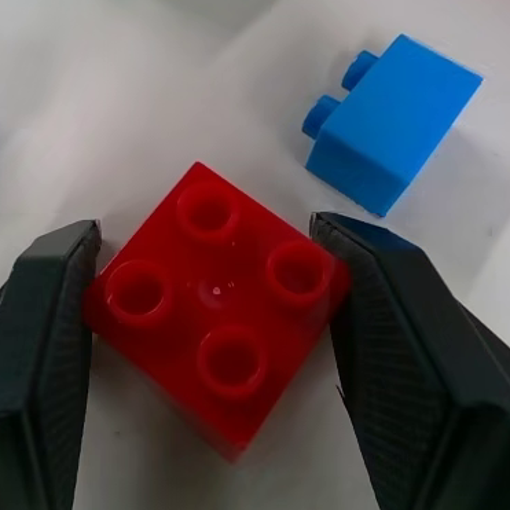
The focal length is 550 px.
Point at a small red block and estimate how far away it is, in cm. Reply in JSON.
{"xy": [220, 305], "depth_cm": 8.2}
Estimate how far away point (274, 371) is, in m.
0.078
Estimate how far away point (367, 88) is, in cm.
10.7
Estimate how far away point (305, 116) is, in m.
0.128
